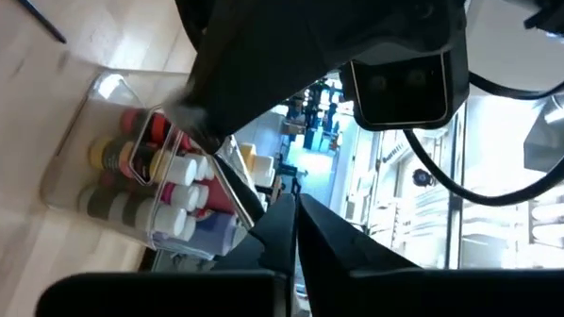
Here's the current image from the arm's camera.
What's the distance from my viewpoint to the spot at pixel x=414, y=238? around 139.6 inches
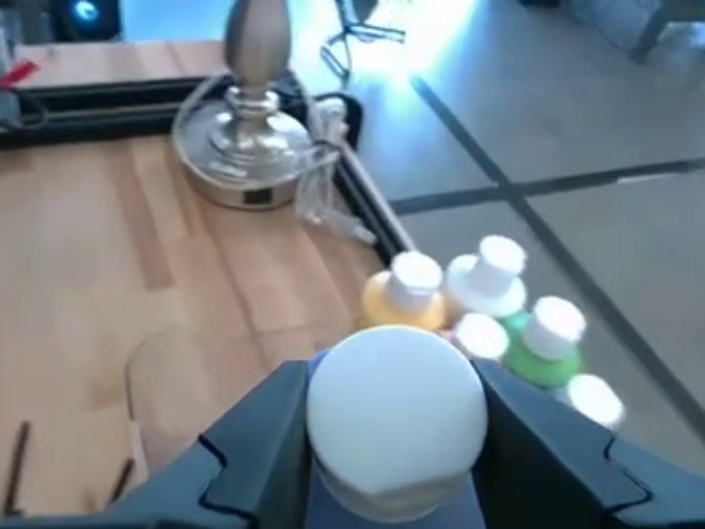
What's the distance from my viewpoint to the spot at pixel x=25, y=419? around 15.8 inches
